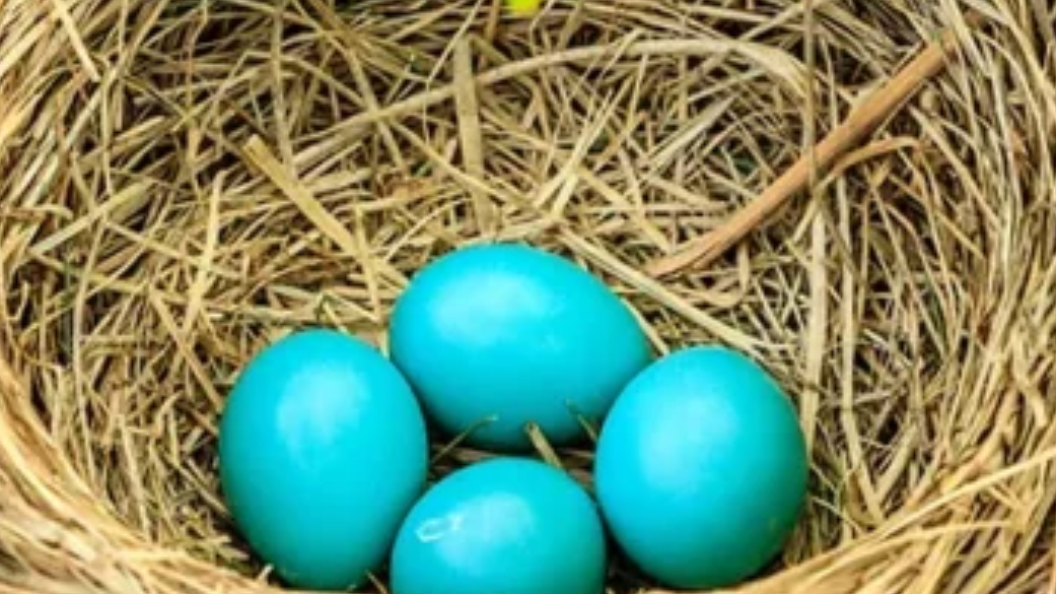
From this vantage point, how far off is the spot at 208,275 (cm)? approximately 48.5 cm
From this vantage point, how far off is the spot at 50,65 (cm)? approximately 46.1 cm
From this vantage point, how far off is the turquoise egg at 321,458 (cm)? approximately 46.1 cm
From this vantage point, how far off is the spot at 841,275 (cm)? approximately 47.3 cm
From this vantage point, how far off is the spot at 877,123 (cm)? approximately 46.1 cm
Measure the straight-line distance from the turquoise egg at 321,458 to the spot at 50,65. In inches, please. approximately 2.1 in
